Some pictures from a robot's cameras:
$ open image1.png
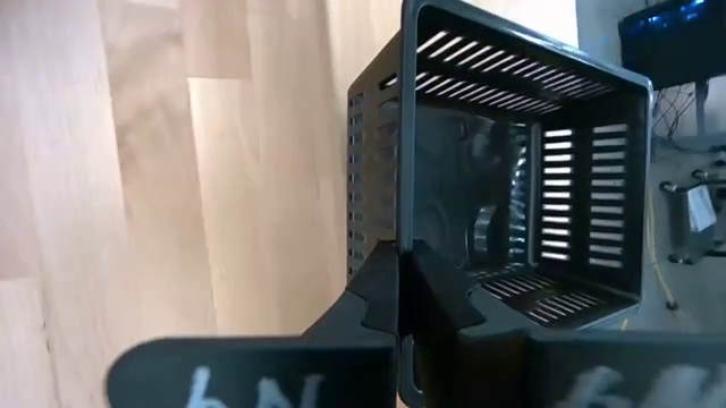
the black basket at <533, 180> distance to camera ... 304 millimetres
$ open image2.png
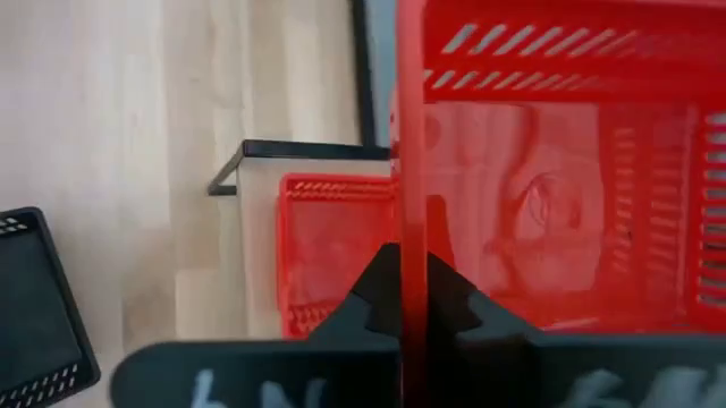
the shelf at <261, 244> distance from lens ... 291 millimetres
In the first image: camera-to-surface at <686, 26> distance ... 1535 millimetres
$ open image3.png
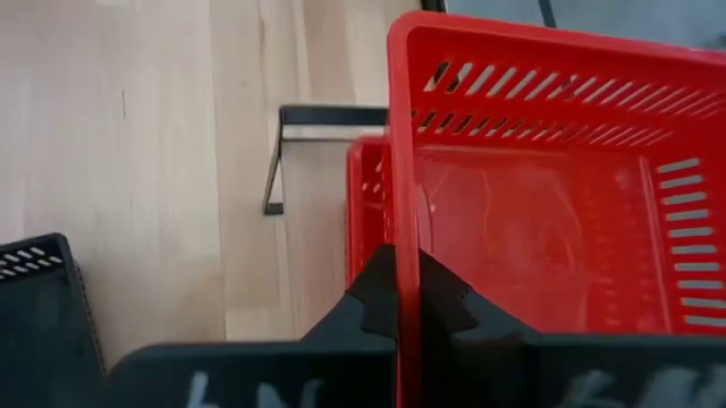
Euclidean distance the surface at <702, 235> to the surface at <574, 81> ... 111 millimetres
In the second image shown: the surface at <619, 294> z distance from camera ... 163 millimetres
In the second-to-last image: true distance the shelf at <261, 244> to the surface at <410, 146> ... 241 millimetres
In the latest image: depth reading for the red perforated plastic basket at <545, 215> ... 182 millimetres
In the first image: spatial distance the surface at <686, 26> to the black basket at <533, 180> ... 1888 millimetres
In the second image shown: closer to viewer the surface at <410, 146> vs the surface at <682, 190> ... the surface at <410, 146>
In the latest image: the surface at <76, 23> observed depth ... 322 millimetres
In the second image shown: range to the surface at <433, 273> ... 84 millimetres
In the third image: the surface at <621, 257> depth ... 185 millimetres
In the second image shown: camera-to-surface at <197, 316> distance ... 353 millimetres
